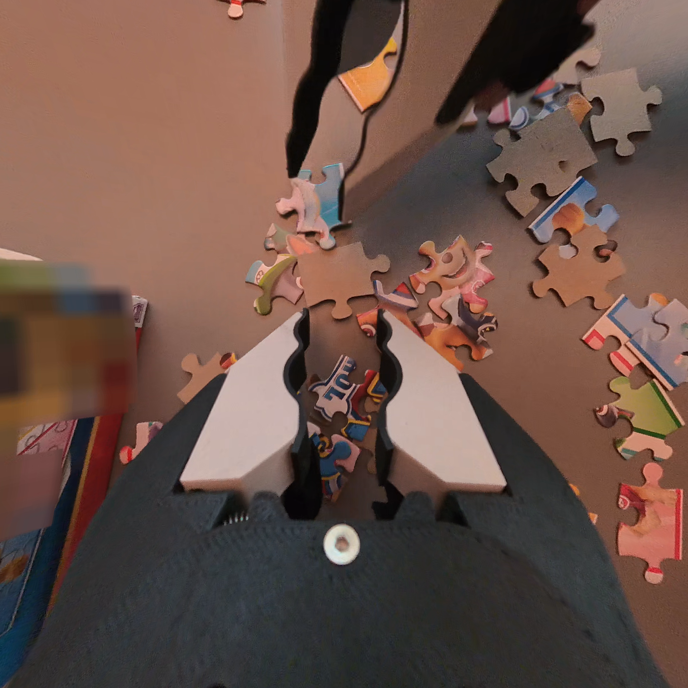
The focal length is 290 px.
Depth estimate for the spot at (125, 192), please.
17.5 cm.

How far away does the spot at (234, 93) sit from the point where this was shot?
Looks like 17.7 cm.

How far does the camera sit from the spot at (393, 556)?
The depth is 4.8 cm.

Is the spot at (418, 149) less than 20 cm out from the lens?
Yes.

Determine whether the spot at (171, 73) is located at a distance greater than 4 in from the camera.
Yes.

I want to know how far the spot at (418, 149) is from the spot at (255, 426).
Roughly 10.9 cm.

